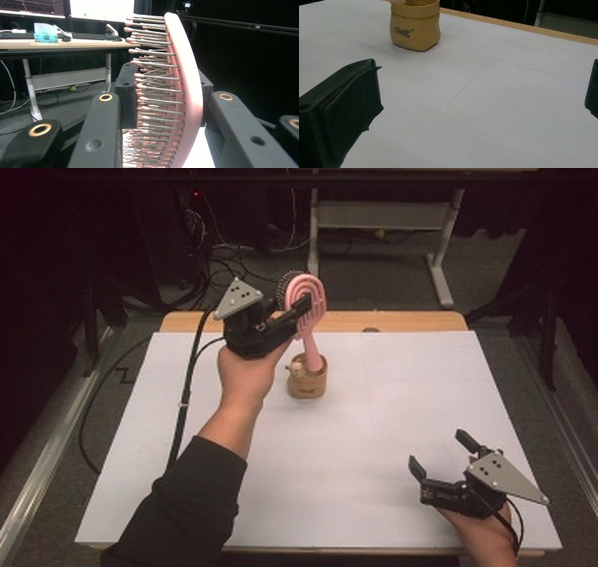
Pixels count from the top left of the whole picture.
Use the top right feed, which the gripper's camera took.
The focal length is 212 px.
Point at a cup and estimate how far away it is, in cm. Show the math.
Pixel: (414, 21)
Opposite edges: (390, 22), (438, 22)
Apparent span = 438 - 390 = 48 px
Physical span ~ 7.5 cm
Distance from the camera = focal length * physical span / apparent span = 212 * 7.5 / 48 = 33.1 cm
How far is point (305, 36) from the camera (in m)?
0.38
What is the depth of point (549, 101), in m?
0.25
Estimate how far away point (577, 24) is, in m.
1.55
